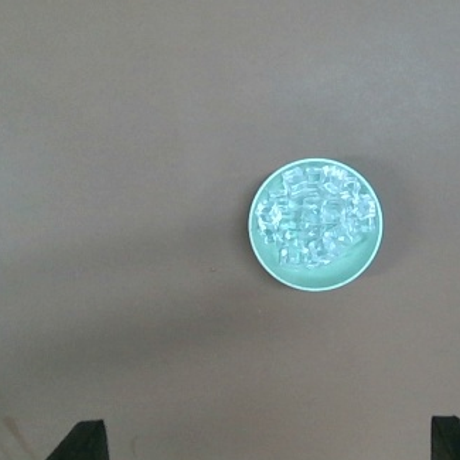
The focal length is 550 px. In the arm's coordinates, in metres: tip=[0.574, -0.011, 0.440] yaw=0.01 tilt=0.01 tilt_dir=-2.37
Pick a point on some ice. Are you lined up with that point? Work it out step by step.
Ice: at (314, 215)
Where the gripper would land: (294, 238)
Gap right in the image: about 0.021 m
Gap up in the image: about 0.023 m
Image right, in the arm's axes = (cos(yaw), sin(yaw)) = (cos(0.01), sin(0.01)) = (1.000, 0.010)
Image up, in the arm's axes = (-sin(yaw), cos(yaw)) = (-0.010, 1.000)
Move = gap right * image right + gap up * image up = 0.021 * (1.000, 0.010) + 0.023 * (-0.010, 1.000) = (0.021, 0.023) m
New position = tip + move = (0.574, -0.011) + (0.021, 0.023) = (0.595, 0.012) m
Length of the move = sqrt(0.021^2 + 0.023^2) = 0.031 m
Lined up (within 0.02 m)? 0.031 >= 0.02, so no
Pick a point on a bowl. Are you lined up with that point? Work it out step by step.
Bowl: at (261, 244)
Where the gripper would land: (294, 238)
Gap right in the image: about -0.034 m
Gap up in the image: about -0.004 m
Image right, in the arm's axes = (cos(yaw), sin(yaw)) = (cos(0.01), sin(0.01)) = (1.000, 0.010)
Image up, in the arm's axes = (-sin(yaw), cos(yaw)) = (-0.010, 1.000)
Move = gap right * image right + gap up * image up = -0.034 * (1.000, 0.010) + (-0.004) * (-0.010, 1.000) = (-0.034, -0.004) m
New position = tip + move = (0.574, -0.011) + (-0.034, -0.004) = (0.540, -0.015) m
Length of the move = sqrt((-0.034)^2 + (-0.004)^2) = 0.034 m
Lined up (within 0.02 m)? 0.034 >= 0.02, so no
